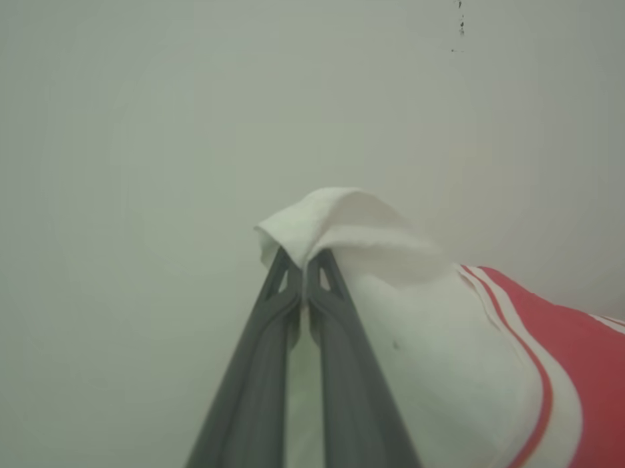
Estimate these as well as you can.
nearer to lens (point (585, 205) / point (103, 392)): Point (585, 205)
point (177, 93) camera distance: 11 inches
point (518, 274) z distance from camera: 11 inches
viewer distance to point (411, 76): 10 inches
